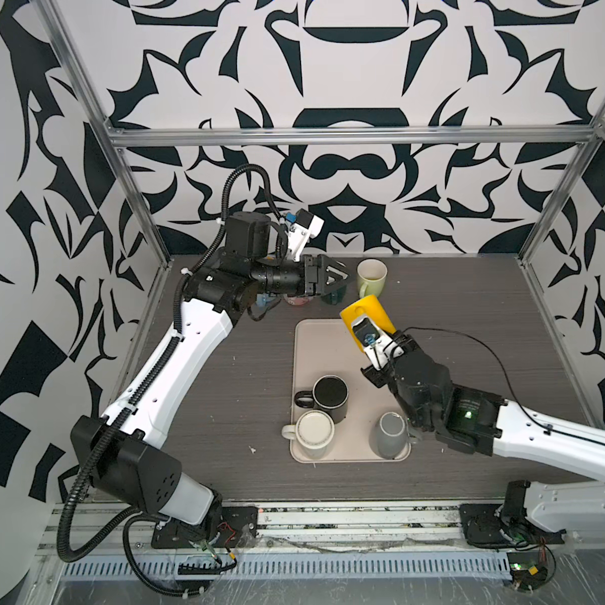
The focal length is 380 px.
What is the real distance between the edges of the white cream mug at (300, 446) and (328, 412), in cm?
9.0
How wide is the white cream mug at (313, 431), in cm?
8.4
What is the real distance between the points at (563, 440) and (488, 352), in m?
0.152
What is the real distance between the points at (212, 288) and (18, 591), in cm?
69.5
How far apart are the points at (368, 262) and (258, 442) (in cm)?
54.9
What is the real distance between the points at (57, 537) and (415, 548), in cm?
62.0
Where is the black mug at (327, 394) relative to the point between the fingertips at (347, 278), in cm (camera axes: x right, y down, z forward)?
-3.7, 24.8, 15.9
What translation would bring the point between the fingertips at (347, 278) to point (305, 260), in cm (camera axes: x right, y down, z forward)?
-7.1, -2.4, -8.2
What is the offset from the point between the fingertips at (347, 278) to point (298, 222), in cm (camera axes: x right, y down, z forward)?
-8.5, -9.0, -4.6
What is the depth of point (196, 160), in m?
1.026
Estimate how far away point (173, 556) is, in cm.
72.3
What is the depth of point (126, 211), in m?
1.085
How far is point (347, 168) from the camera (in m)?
1.044
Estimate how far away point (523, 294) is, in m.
1.183
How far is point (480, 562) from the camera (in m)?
0.720
